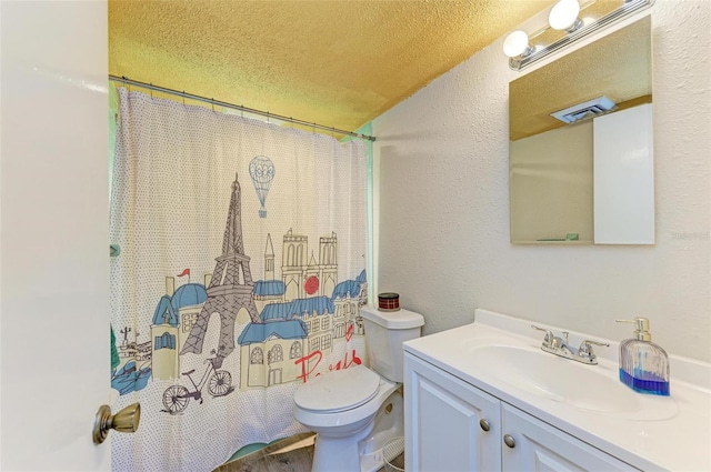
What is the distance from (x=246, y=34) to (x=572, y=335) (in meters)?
1.81

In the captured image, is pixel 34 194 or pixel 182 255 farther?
pixel 182 255

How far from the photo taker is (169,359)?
1.37 m

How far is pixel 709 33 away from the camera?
0.75 metres

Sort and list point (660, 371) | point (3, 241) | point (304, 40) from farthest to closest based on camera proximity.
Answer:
point (304, 40), point (660, 371), point (3, 241)

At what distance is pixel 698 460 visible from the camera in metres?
0.51

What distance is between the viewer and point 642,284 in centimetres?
86

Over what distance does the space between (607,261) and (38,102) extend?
4.63ft

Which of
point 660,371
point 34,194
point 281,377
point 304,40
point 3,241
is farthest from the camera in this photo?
point 281,377

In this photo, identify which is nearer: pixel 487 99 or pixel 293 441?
pixel 487 99

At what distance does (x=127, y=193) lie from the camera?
1275mm

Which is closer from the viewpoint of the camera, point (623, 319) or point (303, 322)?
point (623, 319)

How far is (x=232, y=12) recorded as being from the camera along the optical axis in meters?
1.10

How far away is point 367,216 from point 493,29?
1.25m

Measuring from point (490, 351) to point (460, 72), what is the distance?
1345mm

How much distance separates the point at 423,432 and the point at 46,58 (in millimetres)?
1335

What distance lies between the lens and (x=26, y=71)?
0.33 metres

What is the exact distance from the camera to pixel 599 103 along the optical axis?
3.11 ft

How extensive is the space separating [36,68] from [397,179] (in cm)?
166

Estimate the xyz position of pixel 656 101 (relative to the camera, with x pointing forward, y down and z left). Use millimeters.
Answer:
(836, -411, -920)

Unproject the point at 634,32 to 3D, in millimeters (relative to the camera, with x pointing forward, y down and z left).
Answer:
(869, -646, -888)

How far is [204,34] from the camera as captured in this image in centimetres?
123

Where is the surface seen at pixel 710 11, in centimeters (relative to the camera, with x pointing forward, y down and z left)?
(75, -61, -97)
